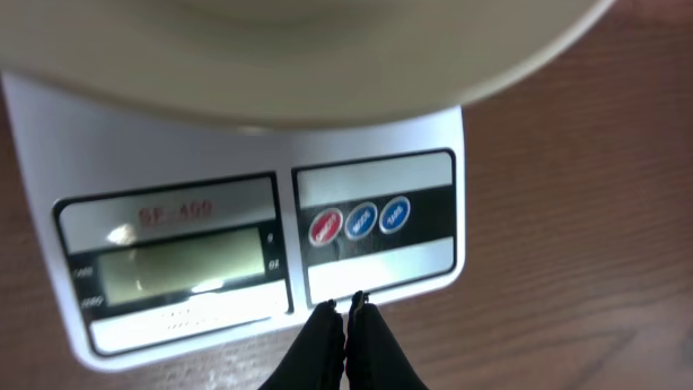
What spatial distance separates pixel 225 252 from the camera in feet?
0.424

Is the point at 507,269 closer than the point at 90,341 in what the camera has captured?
No

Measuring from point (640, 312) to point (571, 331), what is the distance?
5.8cm

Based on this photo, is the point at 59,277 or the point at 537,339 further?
the point at 537,339

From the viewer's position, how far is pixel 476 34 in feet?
0.244

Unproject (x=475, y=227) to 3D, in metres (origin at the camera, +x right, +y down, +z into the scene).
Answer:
(0.065, 0.016, 0.183)

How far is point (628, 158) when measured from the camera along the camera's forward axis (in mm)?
215

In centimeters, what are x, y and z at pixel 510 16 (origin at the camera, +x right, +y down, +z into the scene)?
(3.3, -3.6, 7.3)

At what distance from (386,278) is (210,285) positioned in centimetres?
6.9

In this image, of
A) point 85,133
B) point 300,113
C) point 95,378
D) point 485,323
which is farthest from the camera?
point 485,323

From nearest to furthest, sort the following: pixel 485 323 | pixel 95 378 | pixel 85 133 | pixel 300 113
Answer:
pixel 300 113 → pixel 85 133 → pixel 95 378 → pixel 485 323

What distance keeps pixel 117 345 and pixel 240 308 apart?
4.1 cm

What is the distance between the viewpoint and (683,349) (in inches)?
9.53

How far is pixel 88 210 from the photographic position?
113 mm

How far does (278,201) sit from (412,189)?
0.054 metres

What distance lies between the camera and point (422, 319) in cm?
17.7

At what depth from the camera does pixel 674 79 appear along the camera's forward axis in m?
0.223

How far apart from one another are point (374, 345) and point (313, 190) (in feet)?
0.245

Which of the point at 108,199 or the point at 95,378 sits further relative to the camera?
the point at 95,378

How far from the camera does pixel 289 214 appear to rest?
134 millimetres

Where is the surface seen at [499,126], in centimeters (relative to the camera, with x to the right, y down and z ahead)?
(7.7, -3.5, 18.4)

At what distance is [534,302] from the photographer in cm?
19.9
